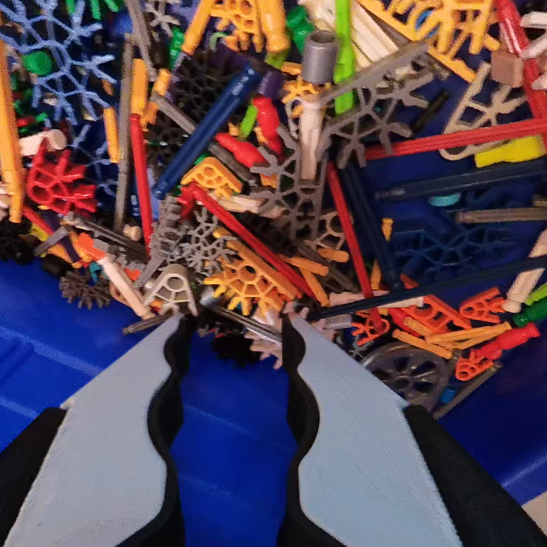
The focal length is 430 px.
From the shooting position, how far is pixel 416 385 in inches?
7.42

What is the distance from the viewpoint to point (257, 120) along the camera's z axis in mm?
147

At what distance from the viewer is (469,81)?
135 mm

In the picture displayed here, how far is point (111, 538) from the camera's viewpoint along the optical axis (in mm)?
58

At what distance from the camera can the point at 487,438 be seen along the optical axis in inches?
6.38

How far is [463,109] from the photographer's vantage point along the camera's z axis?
0.451ft

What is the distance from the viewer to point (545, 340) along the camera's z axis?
0.161 metres

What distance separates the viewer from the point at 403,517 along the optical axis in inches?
2.58
